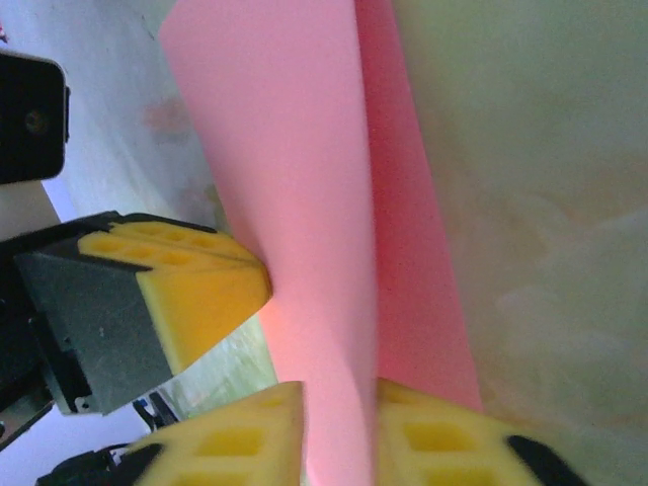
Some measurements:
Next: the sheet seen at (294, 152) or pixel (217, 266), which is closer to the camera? The sheet seen at (294, 152) sits closer.
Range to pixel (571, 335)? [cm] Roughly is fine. Roughly 7 centimeters.
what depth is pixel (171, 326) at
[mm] 116 millimeters.
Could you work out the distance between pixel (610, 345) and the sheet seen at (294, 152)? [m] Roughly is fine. Roughly 0.08 meters.
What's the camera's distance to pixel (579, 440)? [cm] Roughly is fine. Maybe 7 centimeters.
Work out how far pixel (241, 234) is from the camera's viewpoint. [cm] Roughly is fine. The depth is 15 centimeters.
